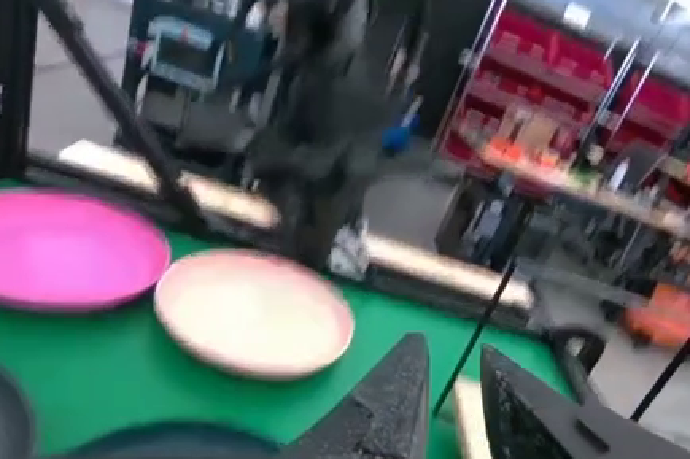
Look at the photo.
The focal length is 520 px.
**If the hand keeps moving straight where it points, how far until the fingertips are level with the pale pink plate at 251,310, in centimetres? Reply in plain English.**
Measured along the approach axis, the fingertips are short of the pale pink plate at 251,310 by 37.5 cm.

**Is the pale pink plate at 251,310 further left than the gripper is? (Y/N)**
Y

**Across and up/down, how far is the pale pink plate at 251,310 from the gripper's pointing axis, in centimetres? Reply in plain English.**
To line the gripper up with the pale pink plate at 251,310 in its own frame, it should move 15.8 cm to the left and 17.2 cm down.

